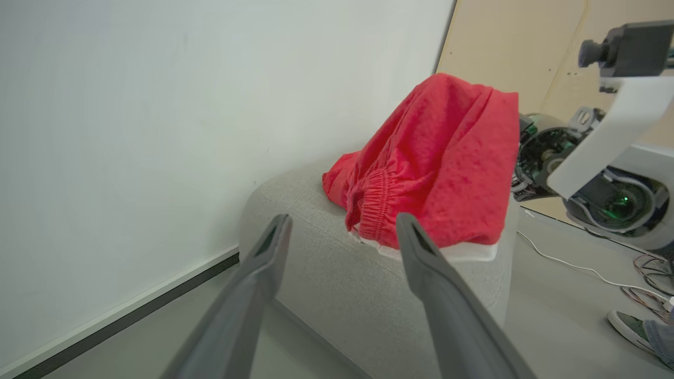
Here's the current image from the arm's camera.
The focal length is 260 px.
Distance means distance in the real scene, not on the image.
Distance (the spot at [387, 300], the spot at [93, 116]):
53.8 cm
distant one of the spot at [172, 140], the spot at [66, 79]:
The spot at [172, 140]
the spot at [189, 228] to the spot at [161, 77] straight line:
33.8 cm
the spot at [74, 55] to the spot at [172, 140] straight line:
19.3 cm
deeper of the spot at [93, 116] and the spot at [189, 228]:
The spot at [189, 228]
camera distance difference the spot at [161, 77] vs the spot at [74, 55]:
10.3 cm
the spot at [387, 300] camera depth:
40.5 cm
